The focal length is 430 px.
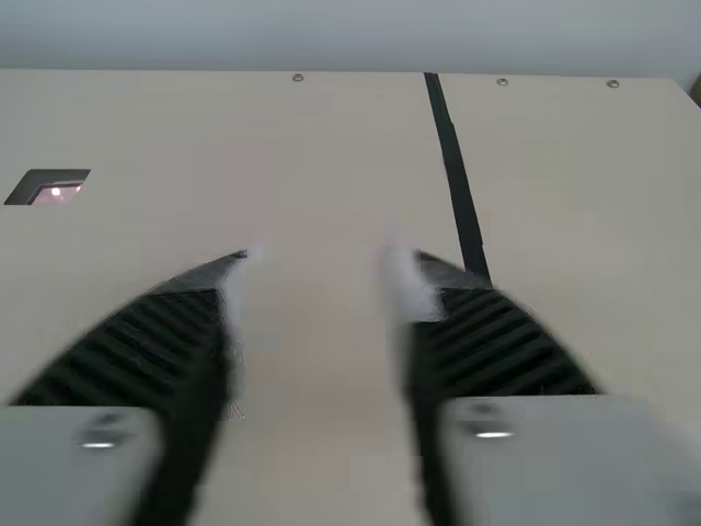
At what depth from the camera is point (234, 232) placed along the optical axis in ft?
1.212

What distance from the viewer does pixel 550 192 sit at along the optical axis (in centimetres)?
40.9

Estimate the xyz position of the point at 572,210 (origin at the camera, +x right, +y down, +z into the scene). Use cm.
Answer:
(20.3, -4.7, 39.4)

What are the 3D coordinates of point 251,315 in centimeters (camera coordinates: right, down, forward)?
(-7.4, 3.9, 31.9)

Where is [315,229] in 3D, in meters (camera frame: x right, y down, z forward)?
(-0.031, -0.028, 0.372)

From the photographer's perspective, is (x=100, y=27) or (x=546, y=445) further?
(x=100, y=27)

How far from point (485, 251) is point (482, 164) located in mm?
116

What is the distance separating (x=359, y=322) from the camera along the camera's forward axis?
0.316 meters

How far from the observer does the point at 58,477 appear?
0.060m

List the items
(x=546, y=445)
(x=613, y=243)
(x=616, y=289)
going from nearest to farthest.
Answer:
(x=546, y=445) < (x=616, y=289) < (x=613, y=243)

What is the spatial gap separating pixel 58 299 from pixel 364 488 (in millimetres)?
265

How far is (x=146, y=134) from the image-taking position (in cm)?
45.6

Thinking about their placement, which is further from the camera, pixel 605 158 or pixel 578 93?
pixel 578 93

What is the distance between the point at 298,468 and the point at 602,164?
0.408 meters

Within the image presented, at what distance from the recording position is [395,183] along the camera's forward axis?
412 millimetres

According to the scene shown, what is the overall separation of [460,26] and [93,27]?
1.562 feet

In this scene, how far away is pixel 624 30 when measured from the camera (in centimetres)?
55.6

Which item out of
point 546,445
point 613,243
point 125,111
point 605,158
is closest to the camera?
point 546,445

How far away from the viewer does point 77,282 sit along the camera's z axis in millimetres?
336

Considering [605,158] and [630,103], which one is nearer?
[605,158]

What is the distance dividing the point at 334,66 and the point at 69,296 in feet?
1.440

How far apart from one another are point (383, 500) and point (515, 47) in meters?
0.571

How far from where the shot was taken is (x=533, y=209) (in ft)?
1.291
